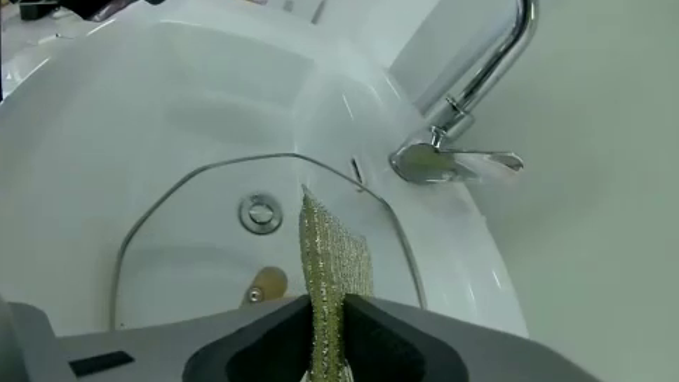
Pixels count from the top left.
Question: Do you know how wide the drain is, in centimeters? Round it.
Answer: roughly 6 centimetres

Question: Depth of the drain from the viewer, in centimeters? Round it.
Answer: 31 centimetres from the camera.

